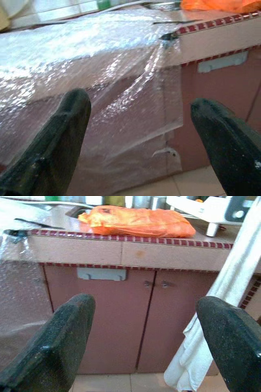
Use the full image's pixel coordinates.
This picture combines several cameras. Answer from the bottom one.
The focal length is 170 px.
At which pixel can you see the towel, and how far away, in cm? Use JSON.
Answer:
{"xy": [229, 284], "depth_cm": 44.1}

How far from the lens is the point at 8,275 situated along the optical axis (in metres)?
0.41

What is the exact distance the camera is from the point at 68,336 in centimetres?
6.4

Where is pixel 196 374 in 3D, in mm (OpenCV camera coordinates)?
(263, 325, 633)

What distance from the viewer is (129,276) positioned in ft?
1.69

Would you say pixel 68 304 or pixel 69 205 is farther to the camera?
pixel 69 205

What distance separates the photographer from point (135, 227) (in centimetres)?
39.4

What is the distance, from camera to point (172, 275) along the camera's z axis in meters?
0.53

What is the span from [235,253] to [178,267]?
0.466ft

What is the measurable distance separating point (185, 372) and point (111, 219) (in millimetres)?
642

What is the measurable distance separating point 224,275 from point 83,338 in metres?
0.46

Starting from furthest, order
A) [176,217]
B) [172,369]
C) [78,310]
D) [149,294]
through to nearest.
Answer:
[172,369]
[149,294]
[176,217]
[78,310]

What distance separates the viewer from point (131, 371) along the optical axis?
2.847 ft

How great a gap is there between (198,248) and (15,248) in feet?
1.47

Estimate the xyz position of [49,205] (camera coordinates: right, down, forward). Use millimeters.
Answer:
(-339, -371, 702)

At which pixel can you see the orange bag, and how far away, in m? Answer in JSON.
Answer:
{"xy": [134, 221], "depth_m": 0.394}

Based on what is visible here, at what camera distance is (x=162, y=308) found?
2.003ft

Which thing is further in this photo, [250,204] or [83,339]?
[250,204]

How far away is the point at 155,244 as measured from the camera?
0.41 metres
